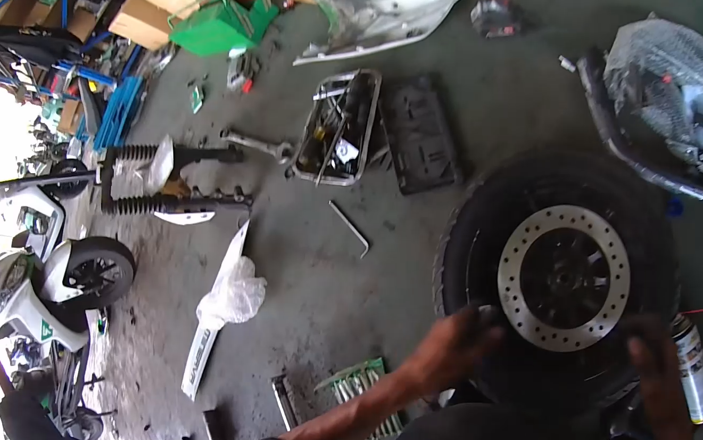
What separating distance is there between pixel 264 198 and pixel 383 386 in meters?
0.709

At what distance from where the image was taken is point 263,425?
0.758m

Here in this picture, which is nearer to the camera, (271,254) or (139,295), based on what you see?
(271,254)

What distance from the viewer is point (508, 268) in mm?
455

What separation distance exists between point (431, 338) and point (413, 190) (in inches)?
14.94

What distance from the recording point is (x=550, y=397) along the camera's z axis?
0.396m

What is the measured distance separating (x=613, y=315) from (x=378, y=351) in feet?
1.527

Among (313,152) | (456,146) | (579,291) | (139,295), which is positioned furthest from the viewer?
(139,295)

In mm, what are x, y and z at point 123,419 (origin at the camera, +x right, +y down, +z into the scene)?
(-1330, 1099, 1274)

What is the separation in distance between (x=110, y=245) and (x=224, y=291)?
819 mm

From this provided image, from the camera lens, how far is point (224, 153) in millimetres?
966

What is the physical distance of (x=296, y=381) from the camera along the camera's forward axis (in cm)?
73.5

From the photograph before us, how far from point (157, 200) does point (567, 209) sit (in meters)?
0.910

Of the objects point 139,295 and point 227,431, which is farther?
point 139,295

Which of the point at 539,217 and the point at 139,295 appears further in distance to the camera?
the point at 139,295

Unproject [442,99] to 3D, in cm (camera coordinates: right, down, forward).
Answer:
(20.2, -27.3, 67.7)

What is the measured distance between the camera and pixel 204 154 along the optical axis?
0.966 metres

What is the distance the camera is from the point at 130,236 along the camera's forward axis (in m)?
1.476

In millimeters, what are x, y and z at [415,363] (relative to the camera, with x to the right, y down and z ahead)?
(70, 152, 321)

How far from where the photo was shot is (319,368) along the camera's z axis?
711 mm

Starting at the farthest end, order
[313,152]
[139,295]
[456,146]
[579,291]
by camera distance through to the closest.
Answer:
1. [139,295]
2. [313,152]
3. [456,146]
4. [579,291]

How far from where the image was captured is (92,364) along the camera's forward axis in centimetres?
165.9

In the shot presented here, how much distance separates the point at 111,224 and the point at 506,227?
7.236ft
